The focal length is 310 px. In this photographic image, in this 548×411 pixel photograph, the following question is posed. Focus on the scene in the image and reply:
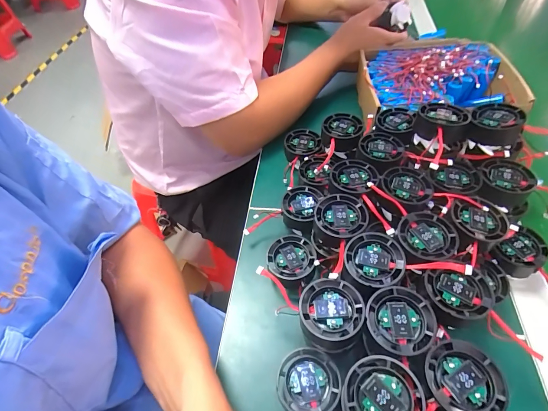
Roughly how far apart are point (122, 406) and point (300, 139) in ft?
1.188

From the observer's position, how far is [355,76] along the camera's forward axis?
56.3 centimetres

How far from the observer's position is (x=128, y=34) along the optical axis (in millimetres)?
396

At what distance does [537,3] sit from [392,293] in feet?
4.511

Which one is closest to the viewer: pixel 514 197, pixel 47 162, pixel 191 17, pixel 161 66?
pixel 47 162

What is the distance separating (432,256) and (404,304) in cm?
5.6

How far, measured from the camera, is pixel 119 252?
1.038 ft

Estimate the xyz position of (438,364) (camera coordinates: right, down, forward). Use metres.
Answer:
(0.121, 0.117, 0.231)

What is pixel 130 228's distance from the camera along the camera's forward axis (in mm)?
337

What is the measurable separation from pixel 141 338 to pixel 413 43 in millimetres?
559

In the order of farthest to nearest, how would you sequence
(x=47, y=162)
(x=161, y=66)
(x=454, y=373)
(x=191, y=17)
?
(x=161, y=66) > (x=191, y=17) > (x=47, y=162) > (x=454, y=373)

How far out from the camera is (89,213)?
0.944 ft

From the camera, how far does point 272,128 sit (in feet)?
1.546

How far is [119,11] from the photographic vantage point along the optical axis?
0.380m

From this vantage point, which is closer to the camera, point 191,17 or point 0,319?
point 0,319

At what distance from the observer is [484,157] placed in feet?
1.164

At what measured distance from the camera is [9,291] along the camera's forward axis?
0.186 meters

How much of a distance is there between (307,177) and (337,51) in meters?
0.241

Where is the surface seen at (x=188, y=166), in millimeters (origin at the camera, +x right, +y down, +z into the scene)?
(-164, -75, 602)

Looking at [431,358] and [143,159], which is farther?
[143,159]

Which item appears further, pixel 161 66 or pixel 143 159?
pixel 143 159

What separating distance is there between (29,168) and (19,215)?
3.6 centimetres

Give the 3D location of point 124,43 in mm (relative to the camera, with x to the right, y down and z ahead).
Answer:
(-194, -211, 409)
